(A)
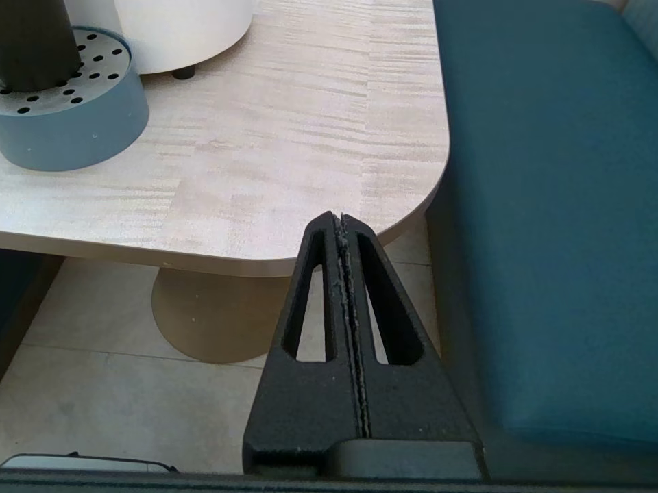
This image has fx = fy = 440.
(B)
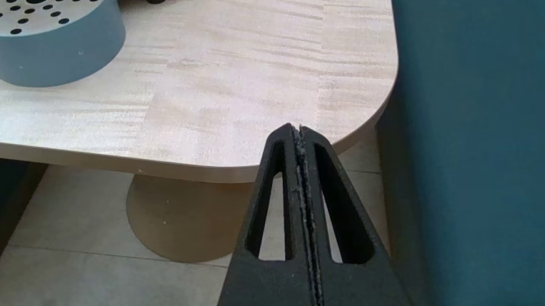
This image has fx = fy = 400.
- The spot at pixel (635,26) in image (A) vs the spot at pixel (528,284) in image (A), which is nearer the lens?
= spot at pixel (528,284) in image (A)
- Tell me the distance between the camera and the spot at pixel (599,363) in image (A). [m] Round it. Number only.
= 0.59
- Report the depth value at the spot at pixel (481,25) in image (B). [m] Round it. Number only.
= 0.92
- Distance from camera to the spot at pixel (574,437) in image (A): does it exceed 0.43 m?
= yes
